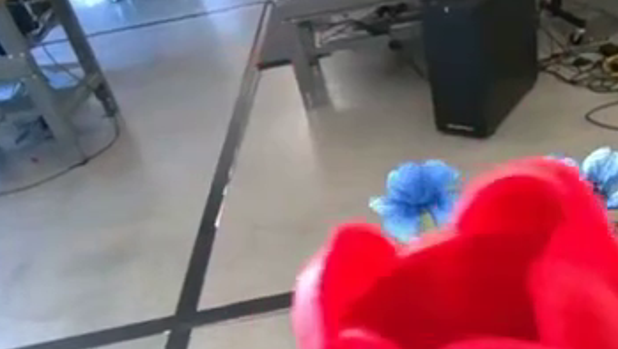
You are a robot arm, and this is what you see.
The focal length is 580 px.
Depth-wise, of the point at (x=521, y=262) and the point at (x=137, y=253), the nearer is the point at (x=521, y=262).
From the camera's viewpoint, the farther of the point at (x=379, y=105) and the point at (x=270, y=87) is the point at (x=270, y=87).
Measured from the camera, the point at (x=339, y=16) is 2.94 m away.
